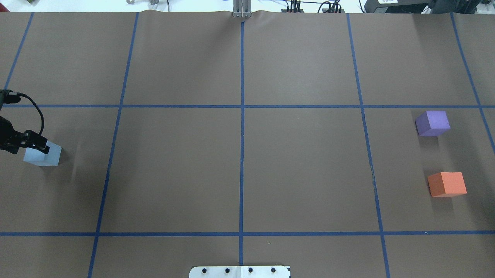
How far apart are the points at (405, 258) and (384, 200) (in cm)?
15.8
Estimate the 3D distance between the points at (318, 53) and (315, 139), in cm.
33.6
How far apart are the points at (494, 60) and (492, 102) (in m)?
0.185
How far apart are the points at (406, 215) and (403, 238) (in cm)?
6.7
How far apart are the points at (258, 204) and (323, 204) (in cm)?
18.8
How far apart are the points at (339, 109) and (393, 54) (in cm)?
31.6
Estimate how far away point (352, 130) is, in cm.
87.4
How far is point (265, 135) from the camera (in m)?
0.866
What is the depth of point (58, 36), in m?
0.985
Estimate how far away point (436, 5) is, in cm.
117.1
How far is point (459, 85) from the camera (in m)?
0.939
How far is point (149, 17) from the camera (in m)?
1.019
